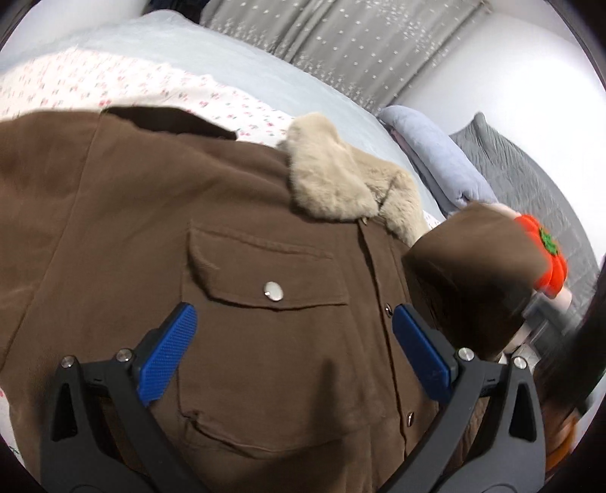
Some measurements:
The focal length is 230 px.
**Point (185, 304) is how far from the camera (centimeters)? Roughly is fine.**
10 cm from the camera.

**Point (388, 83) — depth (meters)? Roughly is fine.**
About 1.72 m from the camera.

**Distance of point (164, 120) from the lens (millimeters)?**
Estimated at 162 mm.

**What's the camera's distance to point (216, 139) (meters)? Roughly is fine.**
It's 0.19 m away.

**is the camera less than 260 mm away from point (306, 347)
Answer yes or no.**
Yes.

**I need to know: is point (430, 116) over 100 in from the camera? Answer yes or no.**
No.

